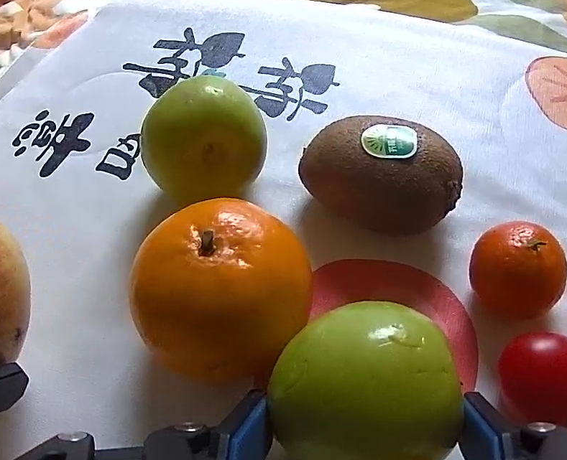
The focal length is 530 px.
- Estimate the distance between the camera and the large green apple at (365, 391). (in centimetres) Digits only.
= 11.5
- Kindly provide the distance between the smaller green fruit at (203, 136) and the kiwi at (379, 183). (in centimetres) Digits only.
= 7.0
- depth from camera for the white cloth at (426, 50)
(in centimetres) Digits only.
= 29.5
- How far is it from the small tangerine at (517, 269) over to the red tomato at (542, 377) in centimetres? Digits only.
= 3.9
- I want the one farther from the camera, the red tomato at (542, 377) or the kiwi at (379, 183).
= kiwi
